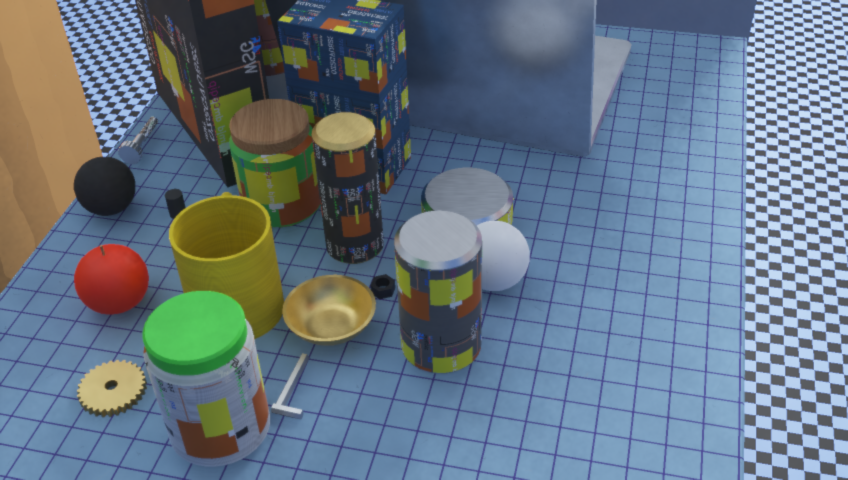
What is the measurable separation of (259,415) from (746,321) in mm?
1335

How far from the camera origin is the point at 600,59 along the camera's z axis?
114.2 centimetres

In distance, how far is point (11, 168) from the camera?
1.358 metres

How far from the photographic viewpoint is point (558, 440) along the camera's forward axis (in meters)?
0.764

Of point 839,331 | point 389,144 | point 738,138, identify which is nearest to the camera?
point 389,144

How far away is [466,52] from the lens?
3.154ft

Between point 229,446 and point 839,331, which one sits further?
point 839,331

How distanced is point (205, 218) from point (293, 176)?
3.98 inches

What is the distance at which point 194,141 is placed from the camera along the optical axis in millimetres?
1063

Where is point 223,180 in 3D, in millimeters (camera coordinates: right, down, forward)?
(-199, -59, 1010)

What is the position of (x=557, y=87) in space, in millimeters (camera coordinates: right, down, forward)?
(126, -144, 958)

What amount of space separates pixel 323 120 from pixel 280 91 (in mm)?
263

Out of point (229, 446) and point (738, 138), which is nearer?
point (229, 446)

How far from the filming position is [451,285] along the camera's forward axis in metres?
0.749

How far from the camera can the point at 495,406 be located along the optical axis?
79.1 cm

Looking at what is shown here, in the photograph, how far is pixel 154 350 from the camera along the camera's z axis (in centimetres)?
68.7

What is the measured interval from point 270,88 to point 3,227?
49.7 centimetres
